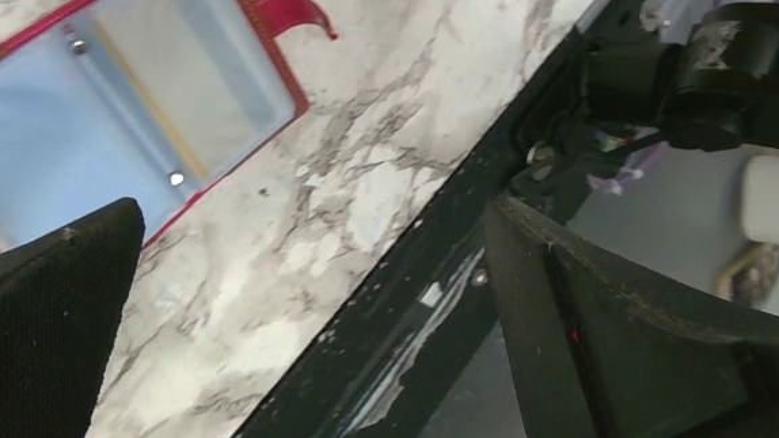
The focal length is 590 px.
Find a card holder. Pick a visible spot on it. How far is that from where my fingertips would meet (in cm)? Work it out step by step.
Where the fingertips would meet: pixel (311, 209), depth ≈ 14.9 cm
Card holder: pixel (129, 98), depth ≈ 24.8 cm
Forward = object depth − fingertip depth = 24.8 − 14.9 = 9.9 cm
Right of the fingertips ≈ -8.2 cm
Down from the fingertips ≈ -3.5 cm
Total distance = √(forward² + right² + down²) = √(9.9² + (-8.2)² + (-3.5)²) = 13.3 cm
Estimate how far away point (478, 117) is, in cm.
39.7
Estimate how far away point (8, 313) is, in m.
0.088
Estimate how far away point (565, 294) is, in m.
0.098
